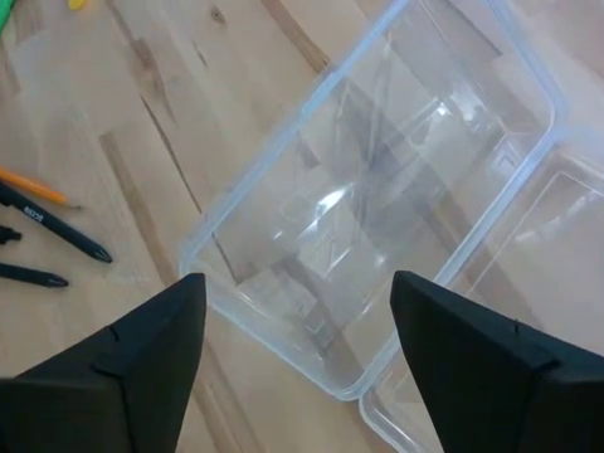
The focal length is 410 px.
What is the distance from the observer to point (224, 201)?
0.926 ft

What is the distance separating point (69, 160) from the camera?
30.2cm

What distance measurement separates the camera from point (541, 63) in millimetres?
288

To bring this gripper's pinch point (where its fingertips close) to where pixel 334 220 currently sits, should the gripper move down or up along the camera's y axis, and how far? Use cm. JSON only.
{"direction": "up", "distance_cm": 2.2}

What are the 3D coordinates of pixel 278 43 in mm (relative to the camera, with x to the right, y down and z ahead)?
(-18, -140, 312)

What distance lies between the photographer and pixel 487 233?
0.26 meters

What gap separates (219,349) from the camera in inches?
10.11

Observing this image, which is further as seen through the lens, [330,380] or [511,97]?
[511,97]

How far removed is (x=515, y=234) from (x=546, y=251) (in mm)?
19

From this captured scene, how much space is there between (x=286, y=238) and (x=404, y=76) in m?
0.14

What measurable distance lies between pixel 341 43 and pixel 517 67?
0.400 ft

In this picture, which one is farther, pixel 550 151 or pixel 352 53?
pixel 352 53

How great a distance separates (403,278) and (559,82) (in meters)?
0.25

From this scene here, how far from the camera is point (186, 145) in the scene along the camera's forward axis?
0.30 m

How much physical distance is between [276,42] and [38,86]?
0.661 feet

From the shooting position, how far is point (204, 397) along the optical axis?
25.0 cm

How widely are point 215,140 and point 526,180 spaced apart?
209 millimetres

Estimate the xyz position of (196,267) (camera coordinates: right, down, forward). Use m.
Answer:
(-0.071, 0.028, 0.272)

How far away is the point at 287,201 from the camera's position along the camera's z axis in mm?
278

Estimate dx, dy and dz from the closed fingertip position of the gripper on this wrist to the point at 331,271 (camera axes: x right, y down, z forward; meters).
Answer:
(0.016, 0.010, 0.154)

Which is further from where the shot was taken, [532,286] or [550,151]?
[550,151]

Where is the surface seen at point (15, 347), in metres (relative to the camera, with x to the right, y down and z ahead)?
(-0.200, 0.085, 0.268)

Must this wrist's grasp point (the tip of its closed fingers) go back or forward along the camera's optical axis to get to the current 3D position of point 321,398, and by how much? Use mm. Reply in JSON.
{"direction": "forward", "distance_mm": 135}

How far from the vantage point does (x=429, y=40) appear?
0.30m

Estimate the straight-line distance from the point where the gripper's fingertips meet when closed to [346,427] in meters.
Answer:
0.16
